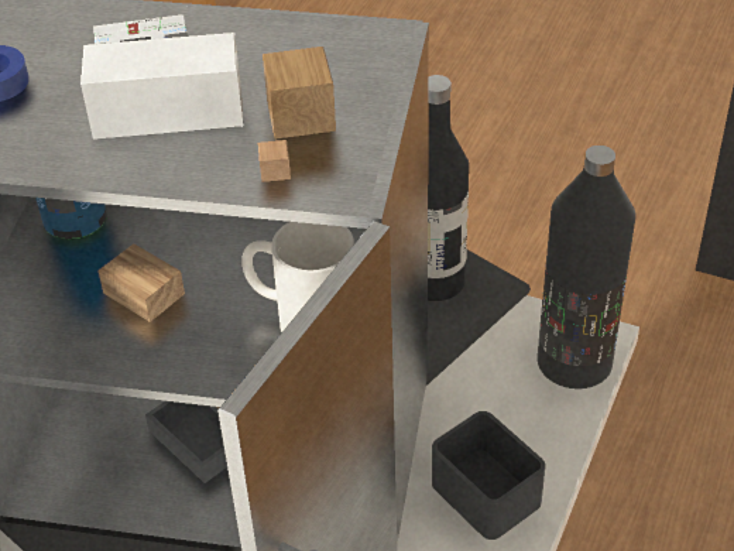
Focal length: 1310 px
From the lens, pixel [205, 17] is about 1.19 metres away.
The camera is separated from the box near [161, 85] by 1.04 metres.
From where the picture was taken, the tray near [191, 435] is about 1.45 metres away.
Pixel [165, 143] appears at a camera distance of 1.06 metres.
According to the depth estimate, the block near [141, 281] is 1.24 metres from the camera.
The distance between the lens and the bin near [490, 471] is 1.42 metres.
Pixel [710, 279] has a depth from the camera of 2.84 metres.
